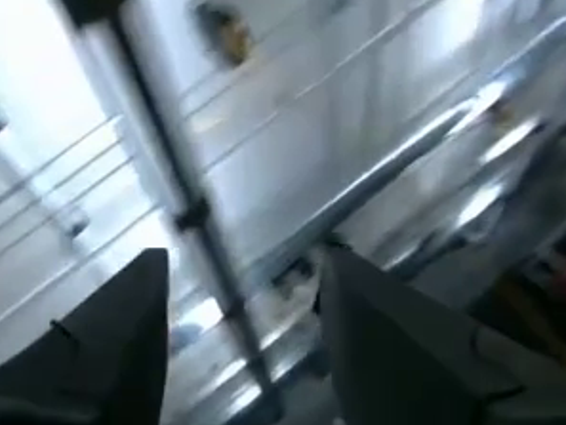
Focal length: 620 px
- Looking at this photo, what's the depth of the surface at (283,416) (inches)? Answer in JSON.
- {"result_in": 197.7}
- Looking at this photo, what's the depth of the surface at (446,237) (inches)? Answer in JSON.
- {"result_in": 216.8}
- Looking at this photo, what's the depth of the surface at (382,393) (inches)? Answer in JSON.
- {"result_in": 3.3}
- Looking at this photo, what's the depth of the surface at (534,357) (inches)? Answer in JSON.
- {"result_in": 2.8}
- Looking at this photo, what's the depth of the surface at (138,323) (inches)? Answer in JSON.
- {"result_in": 3.0}
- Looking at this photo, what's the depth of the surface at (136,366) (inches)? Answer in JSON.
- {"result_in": 2.9}
